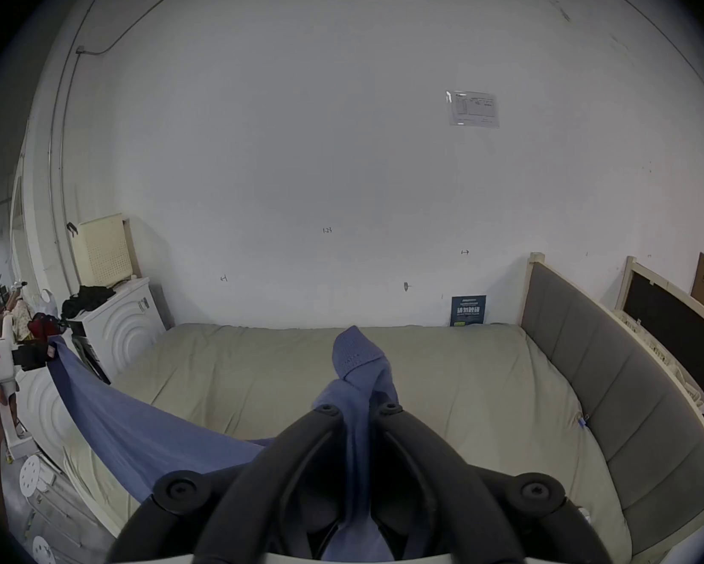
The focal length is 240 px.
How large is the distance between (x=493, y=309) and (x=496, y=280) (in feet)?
0.493

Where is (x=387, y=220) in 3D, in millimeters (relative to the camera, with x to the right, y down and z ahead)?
(150, -264, 1014)

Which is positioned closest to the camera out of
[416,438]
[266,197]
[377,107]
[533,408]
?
[416,438]

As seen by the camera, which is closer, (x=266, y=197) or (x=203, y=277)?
(x=266, y=197)

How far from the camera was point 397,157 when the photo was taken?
35.93 inches

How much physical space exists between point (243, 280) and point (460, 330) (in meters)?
1.125

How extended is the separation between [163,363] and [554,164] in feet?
6.901

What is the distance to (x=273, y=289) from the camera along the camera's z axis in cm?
122.2

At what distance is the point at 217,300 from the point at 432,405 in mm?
1277

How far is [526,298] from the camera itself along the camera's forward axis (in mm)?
920

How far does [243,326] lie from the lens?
134.6cm

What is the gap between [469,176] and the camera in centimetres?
88.7

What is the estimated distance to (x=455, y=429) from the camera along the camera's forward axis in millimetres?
552

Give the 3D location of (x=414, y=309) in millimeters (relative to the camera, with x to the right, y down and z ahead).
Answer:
(303, 135, 1142)

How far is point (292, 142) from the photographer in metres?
0.947

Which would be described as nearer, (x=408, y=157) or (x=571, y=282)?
(x=571, y=282)

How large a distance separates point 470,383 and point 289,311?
929 millimetres

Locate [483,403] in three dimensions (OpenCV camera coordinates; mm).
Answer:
(402, 372, 608)

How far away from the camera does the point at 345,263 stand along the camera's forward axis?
1.113 m

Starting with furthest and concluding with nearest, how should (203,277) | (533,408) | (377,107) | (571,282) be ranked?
(203,277)
(377,107)
(571,282)
(533,408)

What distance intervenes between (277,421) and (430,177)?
1066 millimetres

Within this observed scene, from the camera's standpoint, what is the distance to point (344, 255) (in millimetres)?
1100

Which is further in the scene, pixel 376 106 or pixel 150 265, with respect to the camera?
pixel 150 265
